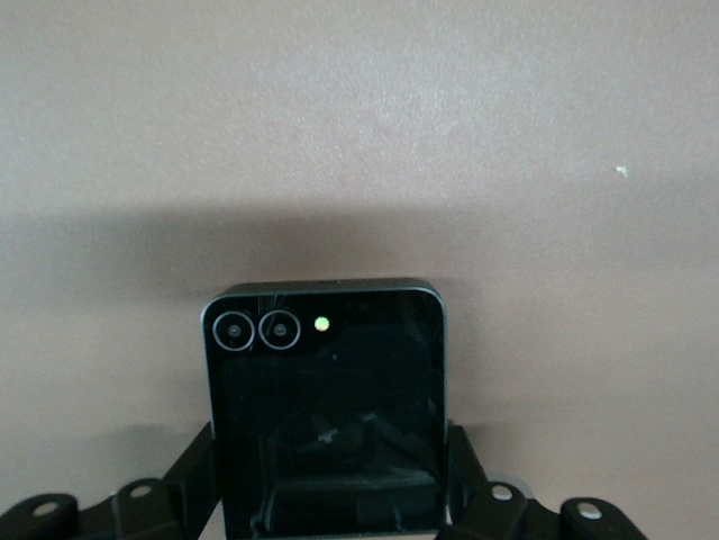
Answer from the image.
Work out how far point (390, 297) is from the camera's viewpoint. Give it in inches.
4.9 in

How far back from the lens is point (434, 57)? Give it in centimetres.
12.5 cm

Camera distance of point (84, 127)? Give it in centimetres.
12.3 cm

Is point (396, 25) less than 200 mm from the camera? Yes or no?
yes

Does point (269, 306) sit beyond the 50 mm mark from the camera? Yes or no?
yes

